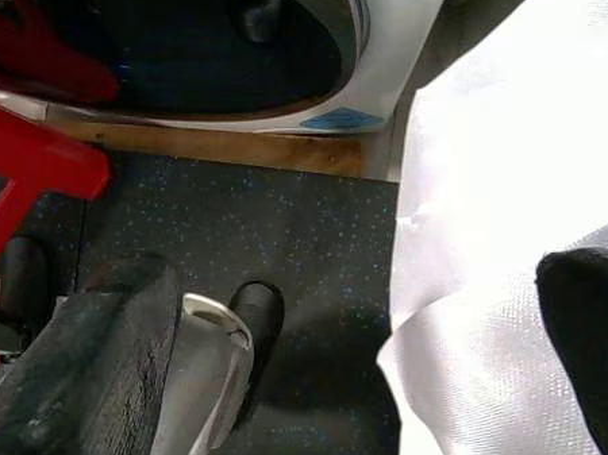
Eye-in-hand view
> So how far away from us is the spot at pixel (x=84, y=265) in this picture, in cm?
68.3 centimeters
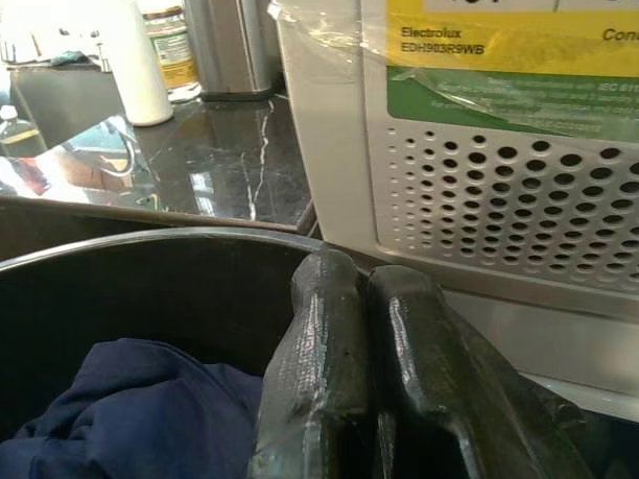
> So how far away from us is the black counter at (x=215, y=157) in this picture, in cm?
54.2 centimeters
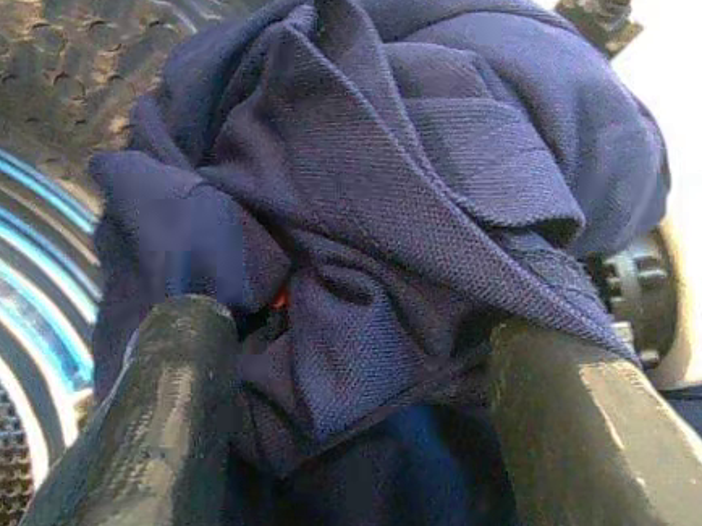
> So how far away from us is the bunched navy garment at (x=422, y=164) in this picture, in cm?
8.4 centimeters
